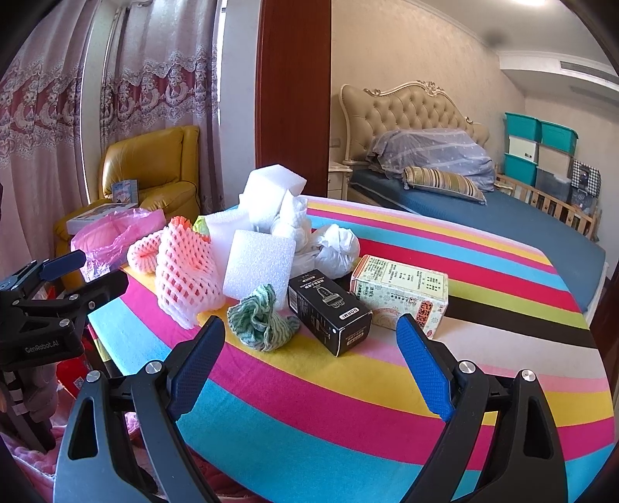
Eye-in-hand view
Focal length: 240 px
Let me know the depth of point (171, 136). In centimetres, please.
around 130 centimetres
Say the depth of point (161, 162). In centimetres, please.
around 129 centimetres
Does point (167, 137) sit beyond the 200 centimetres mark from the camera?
nope
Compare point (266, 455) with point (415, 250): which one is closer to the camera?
point (266, 455)
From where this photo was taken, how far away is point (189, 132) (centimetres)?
around 138 centimetres
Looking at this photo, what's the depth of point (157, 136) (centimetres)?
around 127 centimetres
